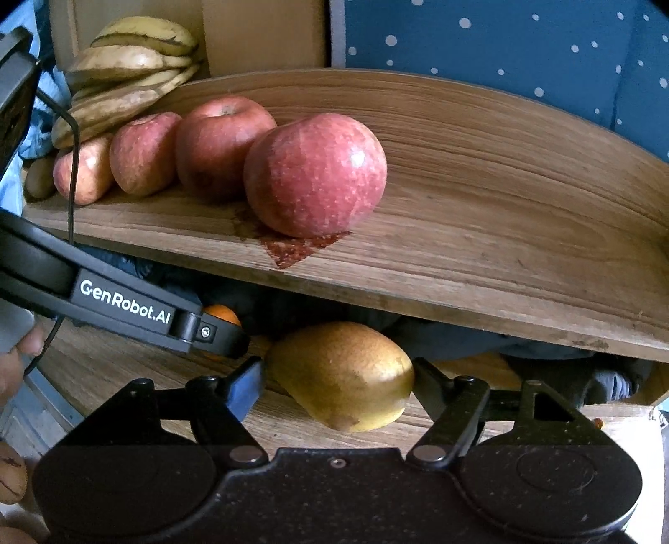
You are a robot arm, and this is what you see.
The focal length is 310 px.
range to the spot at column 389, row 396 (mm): 115
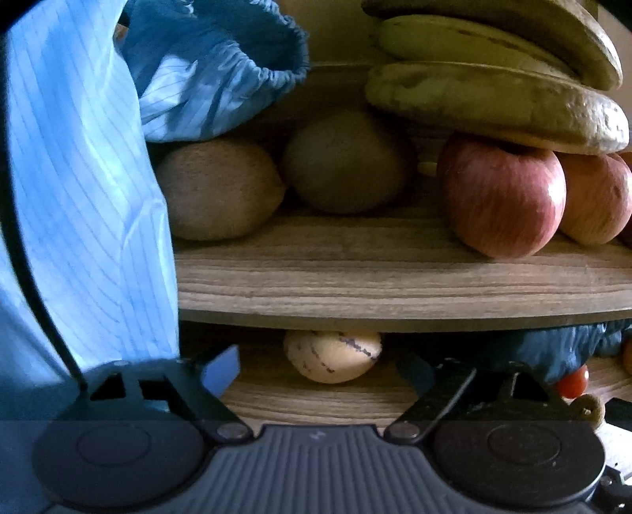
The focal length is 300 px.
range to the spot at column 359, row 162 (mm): 118
